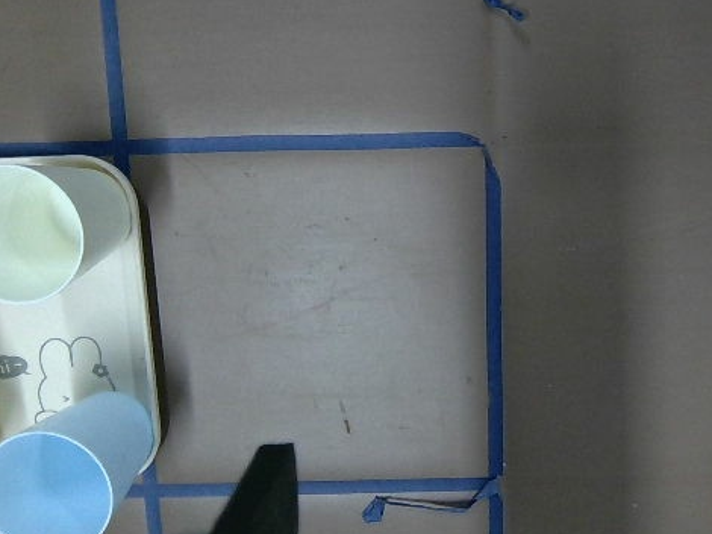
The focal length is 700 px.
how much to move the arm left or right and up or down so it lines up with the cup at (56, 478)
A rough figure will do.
0.28m left, then 0.15m down

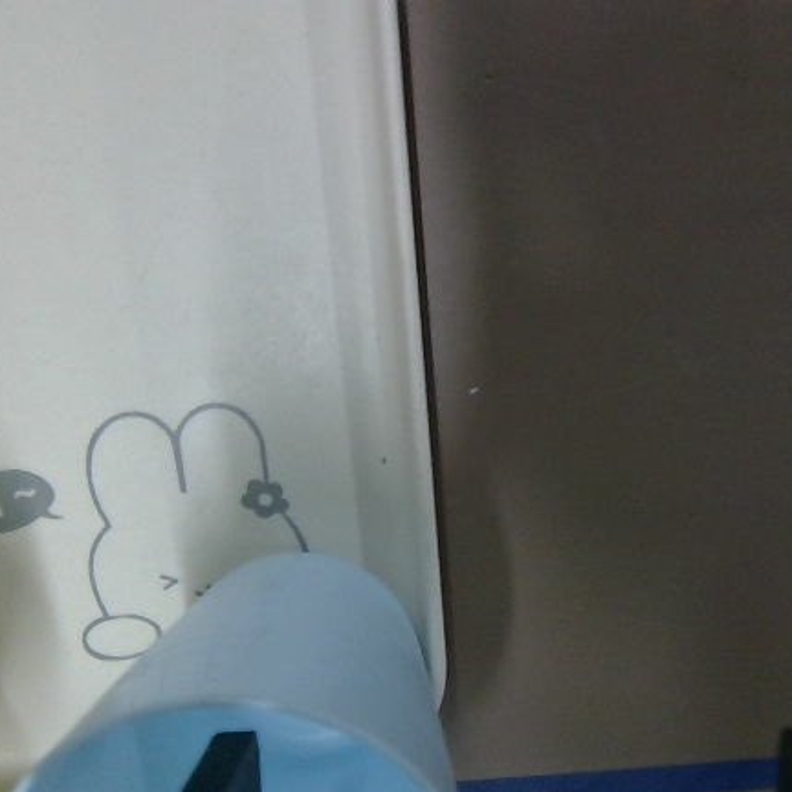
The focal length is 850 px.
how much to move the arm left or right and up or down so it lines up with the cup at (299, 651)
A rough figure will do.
0.04m left, then 0.02m up

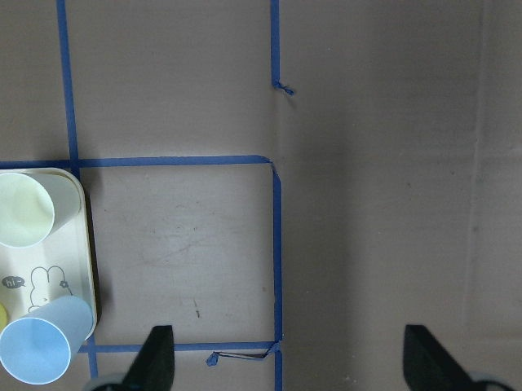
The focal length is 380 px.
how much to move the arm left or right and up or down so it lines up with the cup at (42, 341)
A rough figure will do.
0.28m left, then 0.15m down

